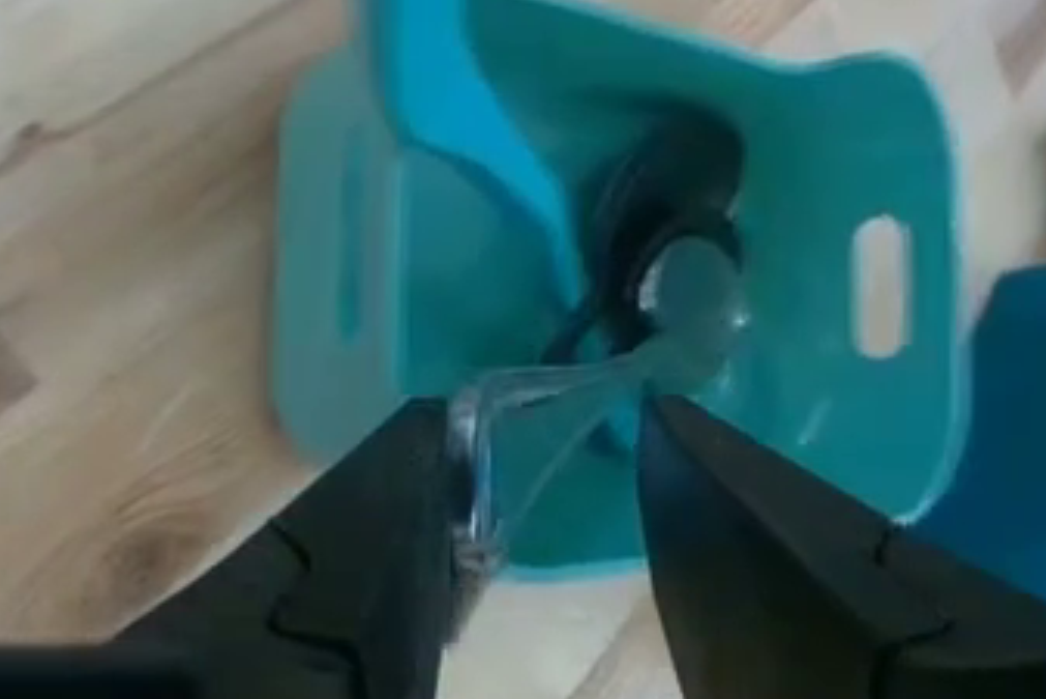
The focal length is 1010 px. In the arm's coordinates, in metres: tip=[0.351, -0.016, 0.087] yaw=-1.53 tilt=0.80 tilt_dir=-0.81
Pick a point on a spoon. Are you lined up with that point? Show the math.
Spoon: at (662, 306)
Where the gripper would land if lowered straight down: (210, 433)
Error right in the picture: about 0.097 m
Error up in the picture: about 0.028 m
Picture right, in the arm's axes = (cos(yaw), sin(yaw)) = (cos(-1.53), sin(-1.53)) = (0.041, -0.999)
Picture up, in the arm's axes = (-sin(yaw), cos(yaw)) = (0.999, 0.041)
Move = error right * picture right + error up * picture up = 0.097 * (0.041, -0.999) + 0.028 * (0.999, 0.041) = (0.032, -0.096) m
Goal = tip + move = (0.351, -0.016) + (0.032, -0.096) = (0.383, -0.112) m
Length of the move = sqrt(0.032^2 + (-0.096)^2) = 0.101 m
Lined up (within 0.02 m)? 0.101 >= 0.02, so no
